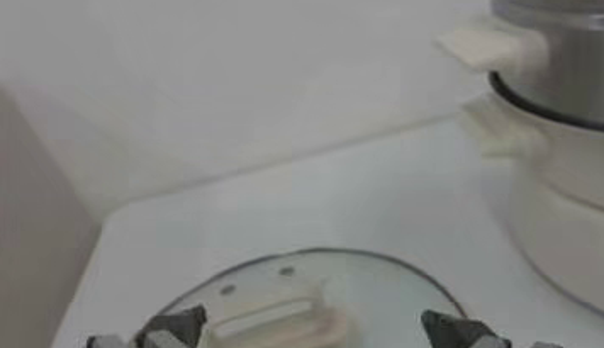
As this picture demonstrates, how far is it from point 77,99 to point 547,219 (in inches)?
20.87

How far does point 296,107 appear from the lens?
689mm

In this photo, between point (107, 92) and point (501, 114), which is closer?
point (501, 114)

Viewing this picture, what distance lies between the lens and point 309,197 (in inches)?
24.39

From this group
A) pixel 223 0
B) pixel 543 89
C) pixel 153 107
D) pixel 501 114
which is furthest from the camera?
pixel 153 107

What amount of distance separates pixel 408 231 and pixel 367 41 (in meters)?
0.252

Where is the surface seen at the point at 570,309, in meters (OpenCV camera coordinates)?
(0.190, 0.096, 0.394)

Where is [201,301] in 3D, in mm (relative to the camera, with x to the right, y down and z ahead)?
(-88, 110, 482)

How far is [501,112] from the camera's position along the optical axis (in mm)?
382

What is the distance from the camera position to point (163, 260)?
0.574 meters

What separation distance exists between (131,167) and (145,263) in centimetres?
17.3

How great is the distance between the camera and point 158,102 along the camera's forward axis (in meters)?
0.672

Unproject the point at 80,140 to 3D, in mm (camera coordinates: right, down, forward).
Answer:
(-273, -42, 684)

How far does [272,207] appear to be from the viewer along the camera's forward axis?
0.620 metres

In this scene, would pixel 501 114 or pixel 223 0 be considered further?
pixel 223 0

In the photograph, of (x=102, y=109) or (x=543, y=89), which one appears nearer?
(x=543, y=89)

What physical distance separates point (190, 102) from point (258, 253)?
22.9 centimetres

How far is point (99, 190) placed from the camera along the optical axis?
715 mm

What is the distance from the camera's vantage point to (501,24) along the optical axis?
0.351m

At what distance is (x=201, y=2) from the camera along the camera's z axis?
2.056ft

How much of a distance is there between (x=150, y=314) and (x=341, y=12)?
1.275ft

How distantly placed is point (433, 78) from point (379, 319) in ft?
1.176

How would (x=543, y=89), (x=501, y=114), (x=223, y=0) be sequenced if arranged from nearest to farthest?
(x=543, y=89)
(x=501, y=114)
(x=223, y=0)
